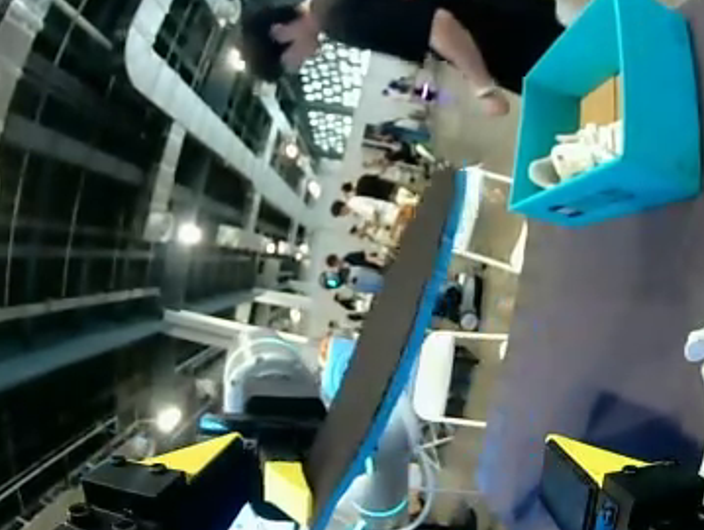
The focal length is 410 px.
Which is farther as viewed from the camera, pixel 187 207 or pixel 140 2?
pixel 187 207

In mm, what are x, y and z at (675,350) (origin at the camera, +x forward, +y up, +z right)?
(380, -99, 390)

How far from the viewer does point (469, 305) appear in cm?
359.9

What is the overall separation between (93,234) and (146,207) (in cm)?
125.1

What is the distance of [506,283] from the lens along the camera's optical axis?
3.07 meters

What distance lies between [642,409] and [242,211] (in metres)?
7.69

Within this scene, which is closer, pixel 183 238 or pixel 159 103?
pixel 159 103

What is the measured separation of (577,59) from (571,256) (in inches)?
14.81

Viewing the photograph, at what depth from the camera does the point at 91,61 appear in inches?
158.03

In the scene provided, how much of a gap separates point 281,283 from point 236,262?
988 millimetres

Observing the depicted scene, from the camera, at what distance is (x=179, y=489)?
0.07 m

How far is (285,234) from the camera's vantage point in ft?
24.75

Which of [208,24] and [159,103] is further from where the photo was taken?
[208,24]

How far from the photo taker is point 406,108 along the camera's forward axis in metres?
6.83

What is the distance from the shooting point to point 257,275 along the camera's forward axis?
7.58 m

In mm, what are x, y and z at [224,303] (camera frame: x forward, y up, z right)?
(7444, -685, -2391)

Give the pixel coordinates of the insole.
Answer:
(399,328)

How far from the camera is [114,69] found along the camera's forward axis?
14.750 ft
